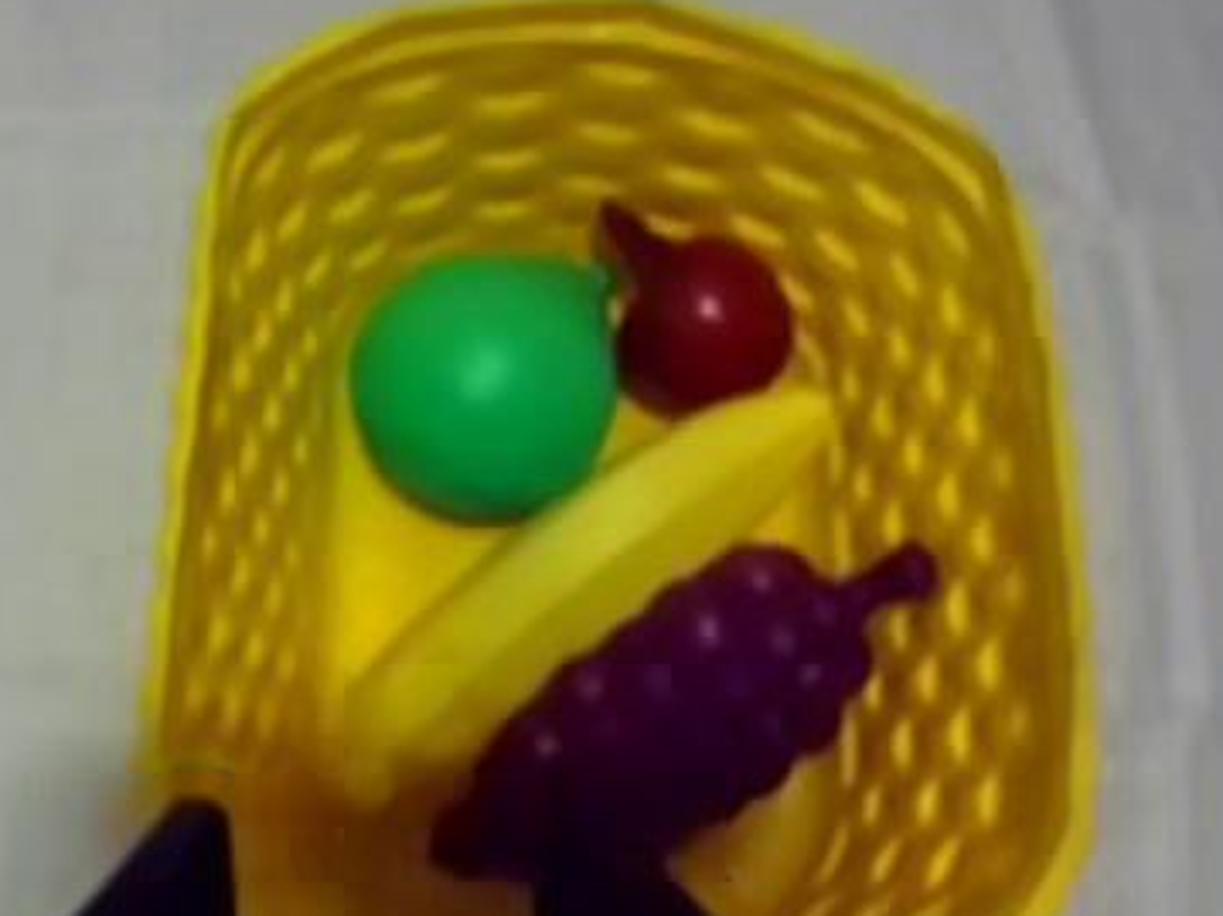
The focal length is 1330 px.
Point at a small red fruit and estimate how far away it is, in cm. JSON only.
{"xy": [700, 314], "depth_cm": 32.4}
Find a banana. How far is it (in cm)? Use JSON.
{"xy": [587, 601], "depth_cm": 30.7}
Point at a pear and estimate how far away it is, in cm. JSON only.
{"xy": [485, 383], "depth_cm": 30.2}
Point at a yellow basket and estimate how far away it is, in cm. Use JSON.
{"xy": [976, 549], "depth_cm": 28.2}
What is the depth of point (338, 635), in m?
0.329
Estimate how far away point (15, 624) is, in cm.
33.8
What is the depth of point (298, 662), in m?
0.308
